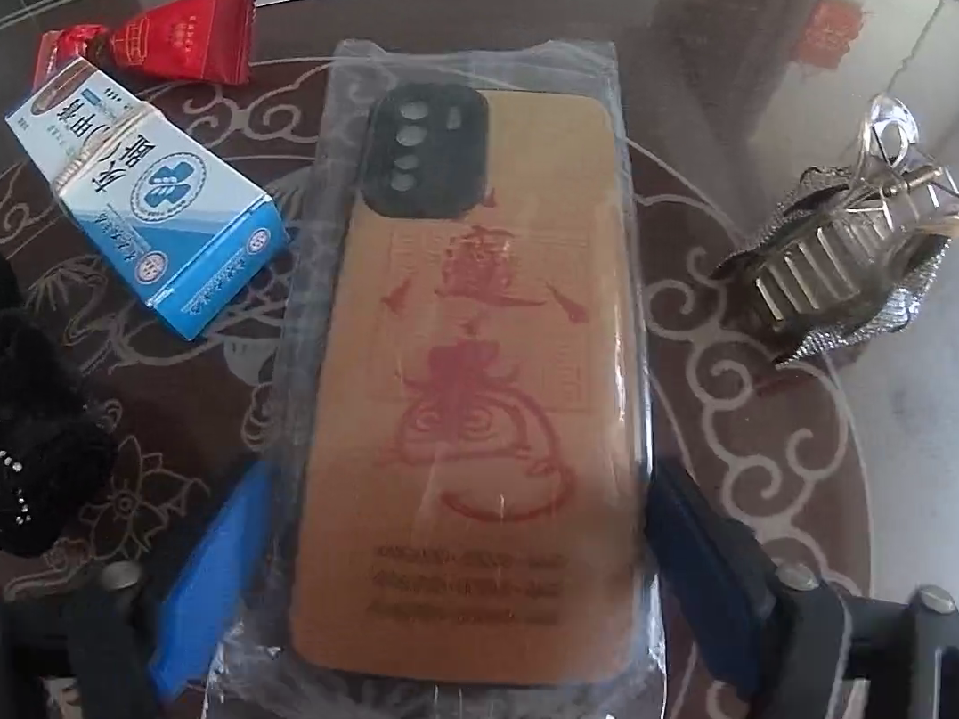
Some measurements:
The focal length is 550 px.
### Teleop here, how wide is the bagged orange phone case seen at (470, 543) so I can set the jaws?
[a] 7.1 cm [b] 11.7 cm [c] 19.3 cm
a

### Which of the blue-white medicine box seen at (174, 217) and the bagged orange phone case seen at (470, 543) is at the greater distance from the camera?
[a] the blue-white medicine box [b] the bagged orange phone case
a

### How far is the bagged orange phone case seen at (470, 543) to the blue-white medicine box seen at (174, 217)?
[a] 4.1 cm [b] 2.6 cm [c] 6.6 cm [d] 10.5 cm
d

